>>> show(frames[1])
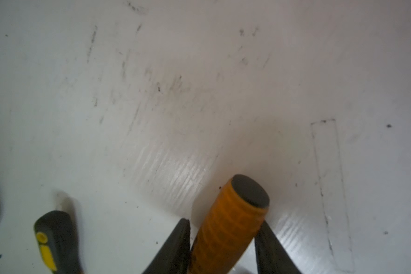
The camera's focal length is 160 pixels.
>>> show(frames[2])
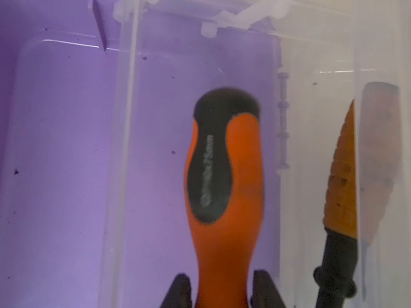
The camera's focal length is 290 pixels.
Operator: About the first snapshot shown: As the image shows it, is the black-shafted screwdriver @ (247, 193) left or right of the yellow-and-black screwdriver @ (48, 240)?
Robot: right
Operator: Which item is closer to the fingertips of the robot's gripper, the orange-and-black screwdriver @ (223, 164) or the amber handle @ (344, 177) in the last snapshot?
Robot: orange-and-black screwdriver
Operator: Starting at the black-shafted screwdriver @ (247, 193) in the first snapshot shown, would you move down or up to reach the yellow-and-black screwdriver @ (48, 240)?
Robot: down
